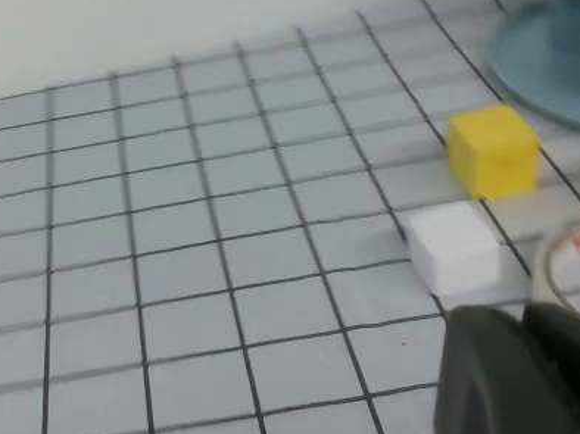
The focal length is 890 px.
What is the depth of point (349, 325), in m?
0.428
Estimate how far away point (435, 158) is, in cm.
52.9
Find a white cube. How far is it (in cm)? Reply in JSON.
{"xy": [452, 243], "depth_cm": 42.8}
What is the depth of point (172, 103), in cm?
61.8
